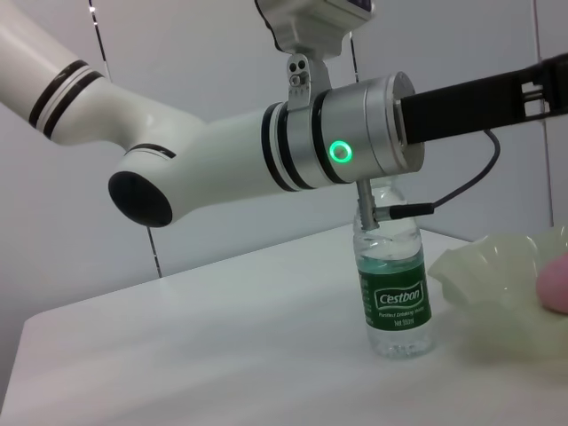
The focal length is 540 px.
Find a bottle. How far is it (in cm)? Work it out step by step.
Location: (389, 255)
Edge pixels: (361, 286), (425, 277)
Apparent span = sqrt((425 - 361)^2 + (286 - 277)^2) = 65 px
Real span: about 5.5 cm
Depth = focal length * real span / apparent span = 540 * 5.5 / 65 = 45.7 cm
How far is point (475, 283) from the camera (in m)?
0.550
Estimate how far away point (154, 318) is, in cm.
69.2
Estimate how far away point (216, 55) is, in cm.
84.7
